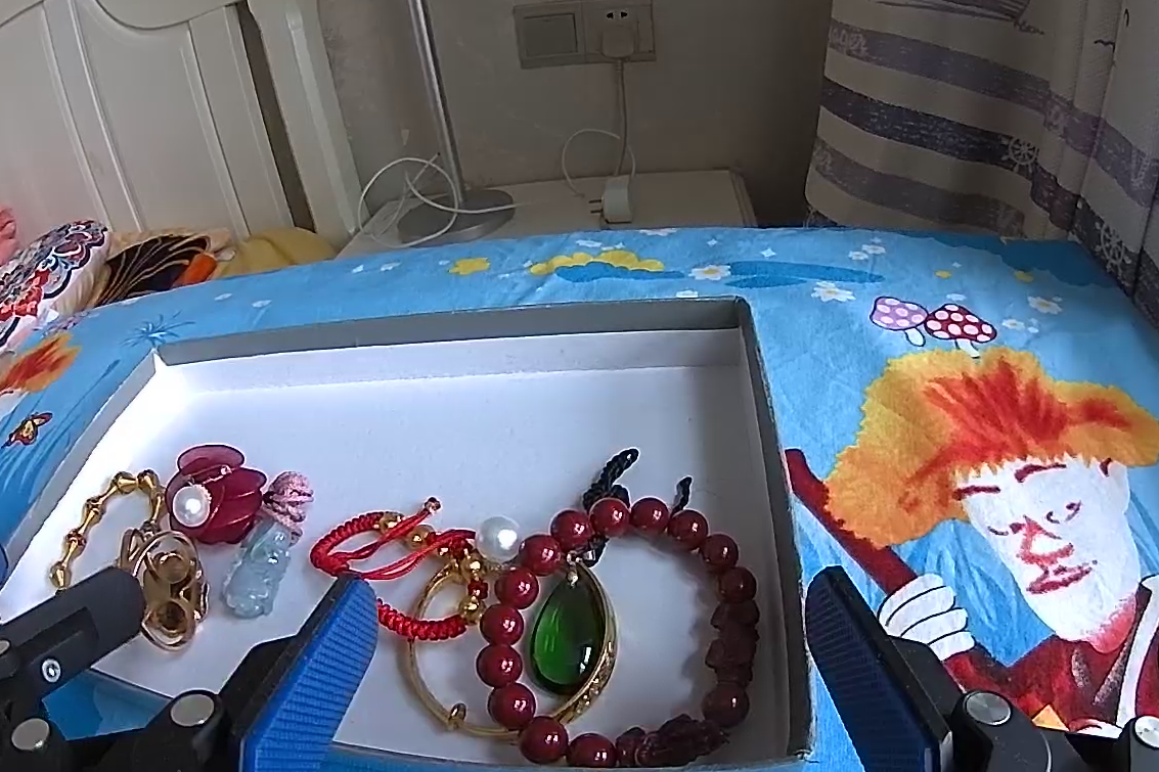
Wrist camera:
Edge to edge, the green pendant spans 2 cm.
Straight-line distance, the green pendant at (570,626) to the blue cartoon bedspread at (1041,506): 17 cm.
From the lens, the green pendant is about 16 cm away.
